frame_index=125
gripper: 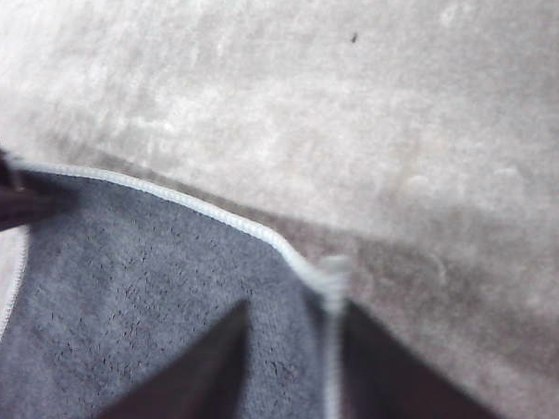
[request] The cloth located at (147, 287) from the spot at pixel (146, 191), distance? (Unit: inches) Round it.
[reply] 2 inches
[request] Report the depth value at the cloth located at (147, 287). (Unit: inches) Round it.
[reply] 8 inches
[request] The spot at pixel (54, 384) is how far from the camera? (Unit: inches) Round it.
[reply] 9 inches
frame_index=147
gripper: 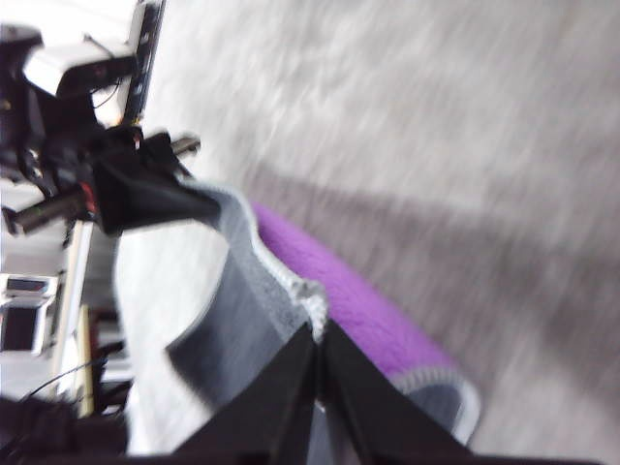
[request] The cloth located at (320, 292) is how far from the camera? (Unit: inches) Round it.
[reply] 5 inches
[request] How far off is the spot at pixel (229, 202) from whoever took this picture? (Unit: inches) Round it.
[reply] 9 inches
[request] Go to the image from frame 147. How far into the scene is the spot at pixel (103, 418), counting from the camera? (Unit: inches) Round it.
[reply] 24 inches
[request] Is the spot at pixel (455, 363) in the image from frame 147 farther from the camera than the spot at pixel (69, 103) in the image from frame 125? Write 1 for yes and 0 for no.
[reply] 0
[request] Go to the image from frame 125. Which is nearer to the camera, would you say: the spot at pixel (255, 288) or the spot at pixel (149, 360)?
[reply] the spot at pixel (255, 288)
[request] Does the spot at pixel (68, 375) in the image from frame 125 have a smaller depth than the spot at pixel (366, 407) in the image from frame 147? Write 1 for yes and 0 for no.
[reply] 0
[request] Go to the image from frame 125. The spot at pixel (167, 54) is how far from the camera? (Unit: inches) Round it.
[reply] 10 inches
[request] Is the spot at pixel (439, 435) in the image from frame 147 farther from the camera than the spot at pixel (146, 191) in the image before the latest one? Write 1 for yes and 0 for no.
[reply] 0
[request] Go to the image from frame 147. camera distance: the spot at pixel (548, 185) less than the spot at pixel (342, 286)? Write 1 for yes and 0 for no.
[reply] 1
